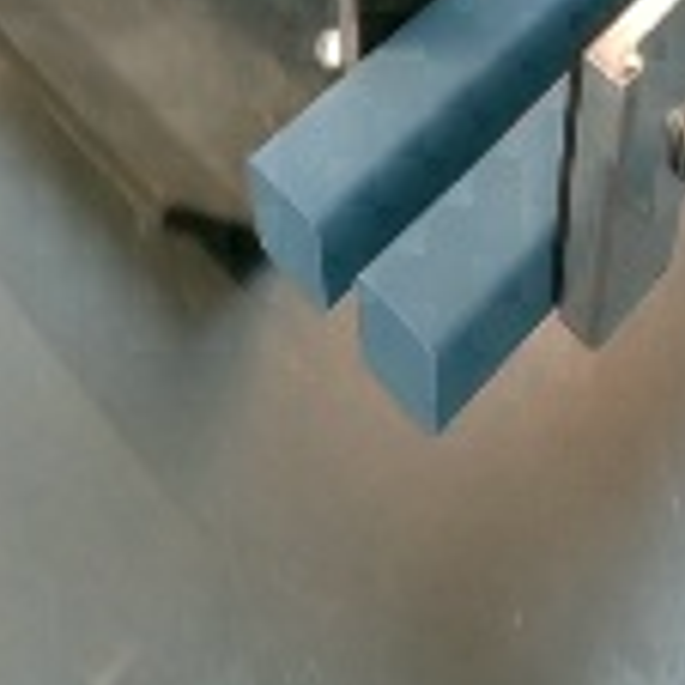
Guess how far the surface at (675,681) is from the lens. In centimeters, please. Answer: Approximately 20.1 centimeters.
Need depth of the surface at (566,457) from the camera. In centimeters, please. Answer: Approximately 22.9 centimeters.
Need depth of the surface at (384,554) from the camera. In centimeters, please. Answer: Approximately 22.4 centimeters.
How far away from the viewer does the surface at (136,112) sit? In centimeters, please. Answer: Approximately 27.9 centimeters.
Has the surface at (597,463) got more than 10 centimeters of space between it and the camera? Return a boolean. Answer: True
The surface at (33,469) and the surface at (494,336): which of them is farther from the lens? Answer: The surface at (33,469).
